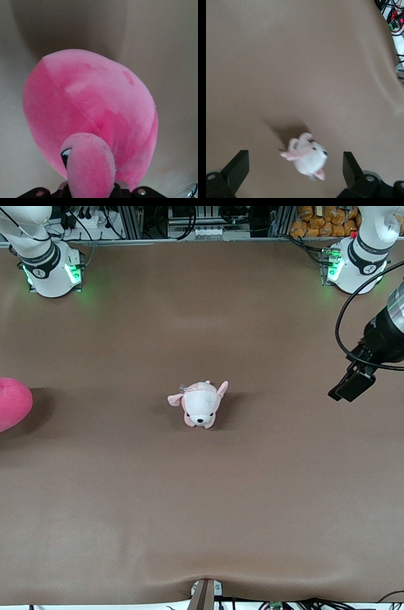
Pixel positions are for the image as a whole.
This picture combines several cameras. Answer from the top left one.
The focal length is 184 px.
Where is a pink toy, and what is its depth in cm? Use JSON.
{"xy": [93, 128], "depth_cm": 14.2}
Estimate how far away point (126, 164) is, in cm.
14.8
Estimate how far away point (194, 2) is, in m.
0.328
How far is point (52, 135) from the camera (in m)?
0.159
